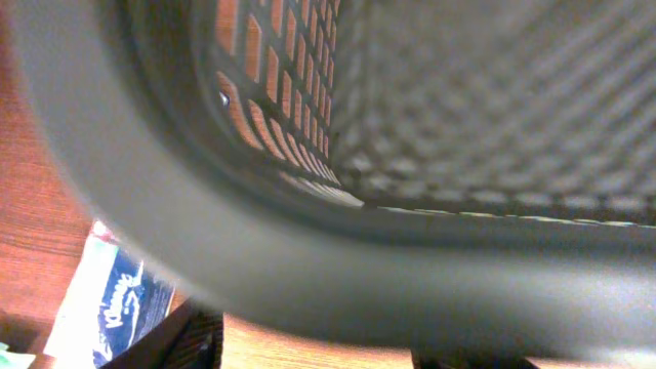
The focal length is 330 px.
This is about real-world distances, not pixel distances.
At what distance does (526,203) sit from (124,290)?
0.352 metres

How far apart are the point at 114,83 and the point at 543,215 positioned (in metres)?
0.322

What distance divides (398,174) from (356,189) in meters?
0.040

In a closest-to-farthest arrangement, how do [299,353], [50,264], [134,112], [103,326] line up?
[134,112], [103,326], [299,353], [50,264]

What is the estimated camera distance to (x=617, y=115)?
29.3 centimetres

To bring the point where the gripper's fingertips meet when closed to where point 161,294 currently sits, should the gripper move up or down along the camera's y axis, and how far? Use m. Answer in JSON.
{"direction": "down", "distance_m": 0.069}

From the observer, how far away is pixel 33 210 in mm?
358

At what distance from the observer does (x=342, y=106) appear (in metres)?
0.313

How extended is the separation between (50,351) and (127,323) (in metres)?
0.074

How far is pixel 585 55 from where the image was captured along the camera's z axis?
30.2 cm

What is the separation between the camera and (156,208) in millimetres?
57

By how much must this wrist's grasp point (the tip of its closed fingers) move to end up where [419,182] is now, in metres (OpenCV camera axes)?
(0.082, -0.036, 0.204)

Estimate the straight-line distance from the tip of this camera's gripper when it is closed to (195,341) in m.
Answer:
0.035

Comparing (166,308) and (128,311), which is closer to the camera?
(128,311)

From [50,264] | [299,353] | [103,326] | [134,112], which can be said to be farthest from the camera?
[50,264]

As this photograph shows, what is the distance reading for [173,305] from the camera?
33.0 centimetres

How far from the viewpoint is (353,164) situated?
30.5 centimetres

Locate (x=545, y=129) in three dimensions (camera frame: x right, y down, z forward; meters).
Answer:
(0.195, -0.050, 0.296)

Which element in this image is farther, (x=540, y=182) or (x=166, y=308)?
(x=166, y=308)

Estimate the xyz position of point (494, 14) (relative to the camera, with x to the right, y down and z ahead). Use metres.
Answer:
(0.158, -0.162, 0.313)

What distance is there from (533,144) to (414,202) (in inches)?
4.68

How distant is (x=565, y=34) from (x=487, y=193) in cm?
16.8

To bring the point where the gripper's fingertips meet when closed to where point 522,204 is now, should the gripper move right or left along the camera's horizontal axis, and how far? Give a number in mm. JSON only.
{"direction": "right", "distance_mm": 170}

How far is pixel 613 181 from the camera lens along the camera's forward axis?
0.285 metres

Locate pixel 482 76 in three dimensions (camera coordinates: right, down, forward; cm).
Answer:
(14.3, -10.1, 30.7)

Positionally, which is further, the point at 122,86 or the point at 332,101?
the point at 332,101

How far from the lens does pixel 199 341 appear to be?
81mm
